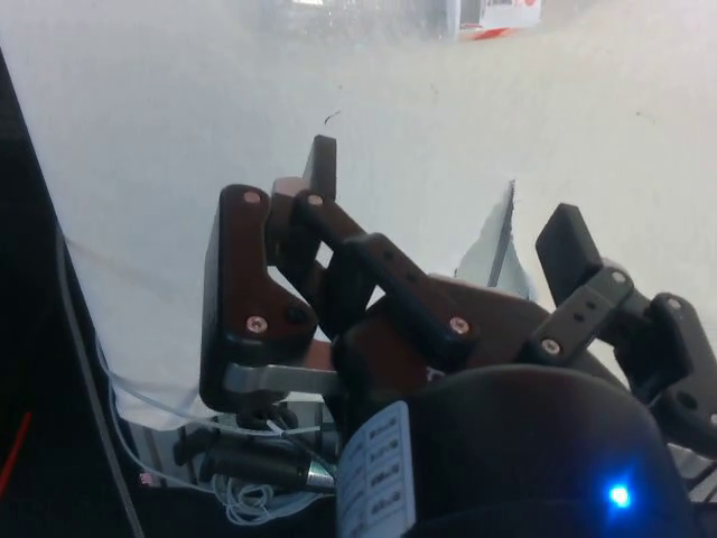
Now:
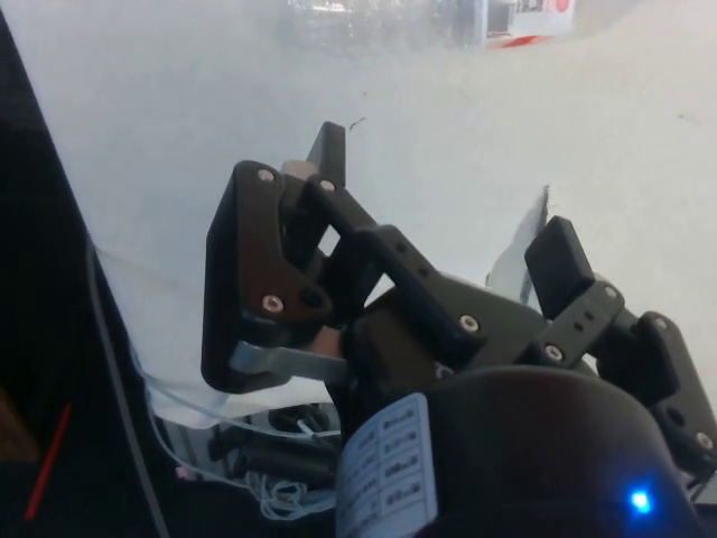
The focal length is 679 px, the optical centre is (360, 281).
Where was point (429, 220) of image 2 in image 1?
[401, 213]
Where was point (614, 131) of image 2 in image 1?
[576, 127]
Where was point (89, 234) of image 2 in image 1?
[60, 226]
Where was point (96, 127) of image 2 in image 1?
[73, 115]
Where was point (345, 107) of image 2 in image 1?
[322, 99]
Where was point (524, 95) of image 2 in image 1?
[493, 91]
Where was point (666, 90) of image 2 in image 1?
[624, 88]
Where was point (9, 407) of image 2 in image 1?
out of view
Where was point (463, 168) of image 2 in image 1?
[434, 162]
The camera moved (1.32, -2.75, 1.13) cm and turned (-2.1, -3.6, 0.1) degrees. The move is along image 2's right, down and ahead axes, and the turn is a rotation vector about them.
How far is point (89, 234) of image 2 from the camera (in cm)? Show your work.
Match in image 1: (60, 226)
Lens distortion: small
Corrected for the turn = (60, 226) rotated by (2.1, 3.6, -0.1) degrees = (109, 203)
Shift in y = 203 - 234 = -31 px
Pixels from centre = 203 - 281 = -78 px
Depth = (focal length × move down - pixels from centre × move ahead) / shift = (679 × (-2.75) - (-78) × 1.13) / (-31) = (-1867.25 - (-88.14)) / (-31) = -1779.11 / (-31) = 57.4 cm
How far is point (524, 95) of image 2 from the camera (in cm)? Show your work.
Match in image 1: (493, 91)
Lens distortion: small
Corrected for the turn = (493, 91) rotated by (2.1, 3.6, -0.1) degrees = (539, 61)
Shift in y = 61 - 95 = -34 px
Pixels from centre = 61 - 281 = -220 px
Depth = (focal length × move down - pixels from centre × move ahead) / shift = (679 × (-2.75) - (-220) × 1.13) / (-34) = (-1867.25 - (-248.6)) / (-34) = -1618.65 / (-34) = 47.6 cm
